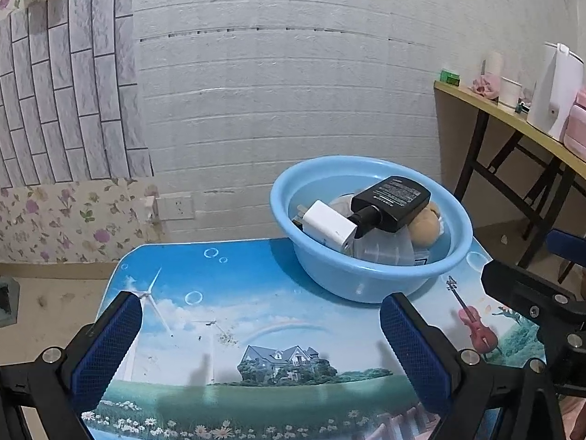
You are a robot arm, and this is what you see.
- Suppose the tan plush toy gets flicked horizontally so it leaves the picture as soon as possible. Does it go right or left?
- right
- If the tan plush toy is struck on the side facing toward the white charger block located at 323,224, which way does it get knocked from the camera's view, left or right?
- right
